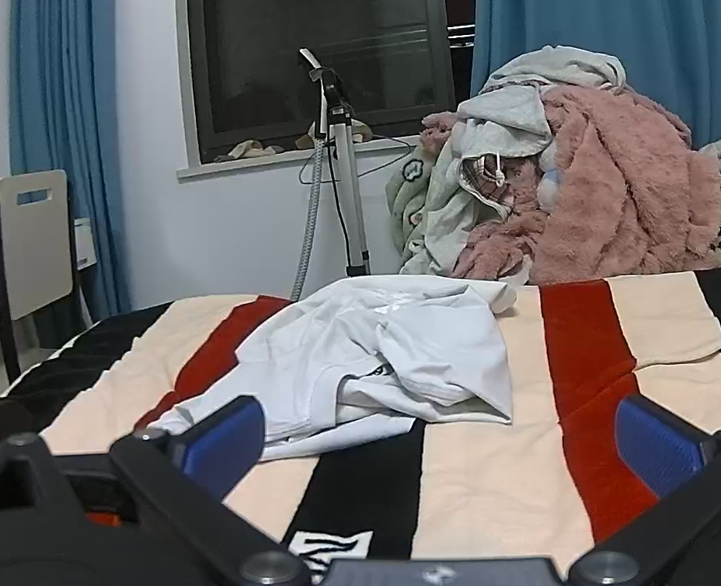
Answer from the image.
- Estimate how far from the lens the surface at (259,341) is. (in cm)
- That's 59.9 centimeters.
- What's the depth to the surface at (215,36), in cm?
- 188.0 centimeters, roughly.
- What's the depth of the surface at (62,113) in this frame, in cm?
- Roughly 181.3 centimeters from the viewpoint.
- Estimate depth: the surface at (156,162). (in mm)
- 1920 millimeters from the camera.
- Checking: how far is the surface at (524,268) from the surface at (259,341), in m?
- Approximately 0.822 meters.
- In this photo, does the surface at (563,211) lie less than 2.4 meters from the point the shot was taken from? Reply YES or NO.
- YES
